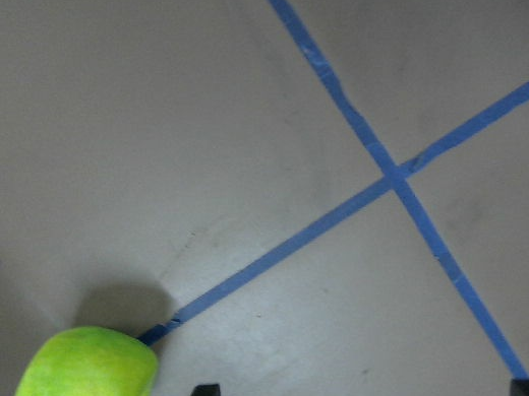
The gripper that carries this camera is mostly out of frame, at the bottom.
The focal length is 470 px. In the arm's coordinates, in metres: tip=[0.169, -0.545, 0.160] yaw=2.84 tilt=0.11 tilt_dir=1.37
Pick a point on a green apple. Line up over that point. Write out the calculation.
Green apple: at (82, 394)
Where the gripper would land: (342, 256)
Offset right in the image: about -0.154 m
Offset up in the image: about -0.063 m
Image right, in the arm's axes = (cos(yaw), sin(yaw)) = (cos(2.84), sin(2.84)) = (-0.955, 0.297)
Image up, in the arm's axes = (-sin(yaw), cos(yaw)) = (-0.297, -0.955)
Move = offset right * image right + offset up * image up = -0.154 * (-0.955, 0.297) + (-0.063) * (-0.297, -0.955) = (0.166, 0.014) m
Target = tip + move = (0.169, -0.545) + (0.166, 0.014) = (0.335, -0.531) m
Length of the move = sqrt(0.166^2 + 0.014^2) = 0.167 m
Lined up before moving (within 0.02 m)? 0.167 >= 0.02, so no
